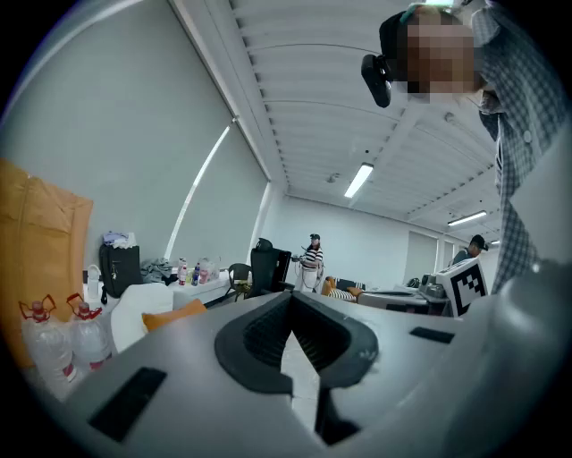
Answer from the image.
Q1. From where this photo was taken, how far away is point 304,267, in metres? Return JSON.
A1. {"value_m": 2.50}

Q2. i need the depth for point 245,191
I need it in metres. Return JSON.
A2. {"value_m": 2.31}

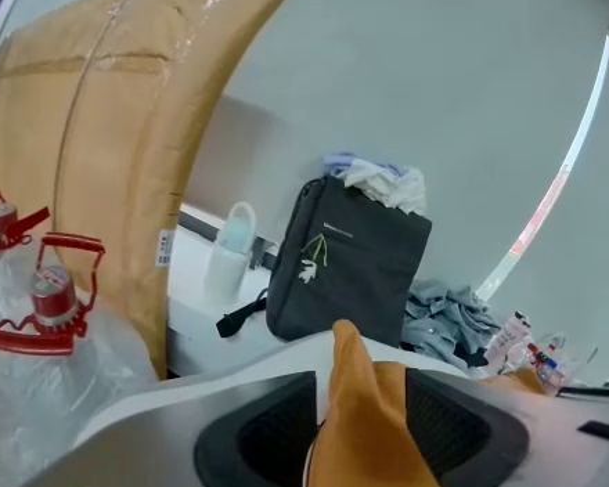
Q3. From where this photo was taken, how far away is point 299,325, in metres? Return JSON.
A3. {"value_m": 0.39}

Q4. i need the depth for point 500,206
I need it in metres. Return JSON.
A4. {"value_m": 0.48}

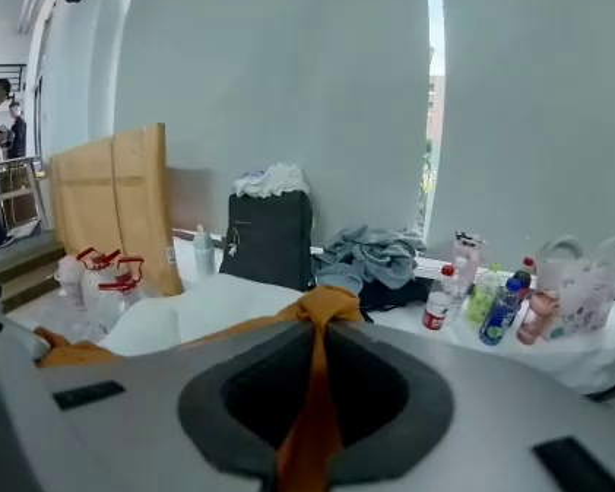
Q5. From where this photo was taken, how far away is point 295,86, in metres? Return JSON.
A5. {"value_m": 0.65}

Q6. i need the depth for point 447,154
I need it in metres. Return JSON.
A6. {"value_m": 0.59}

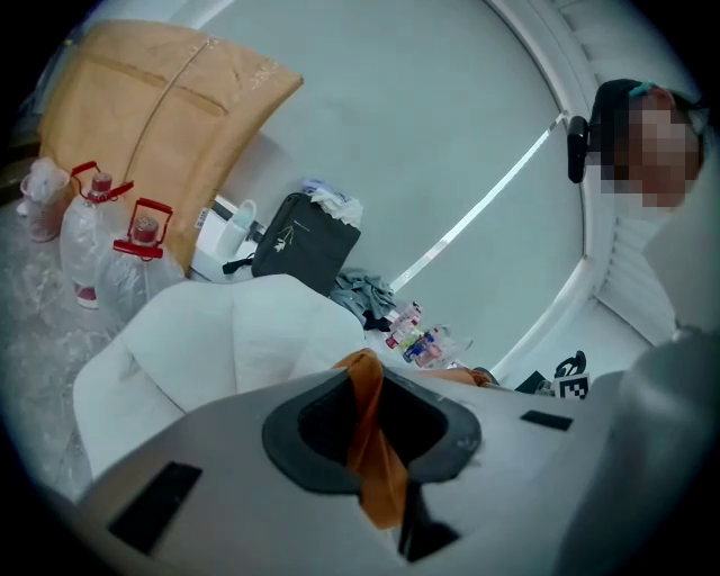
Q7. From where this photo was taken, how far away is point 300,277, in metres? Return JSON.
A7. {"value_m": 0.61}

Q8. i need the depth for point 316,164
I need it in metres. Return JSON.
A8. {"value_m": 0.59}

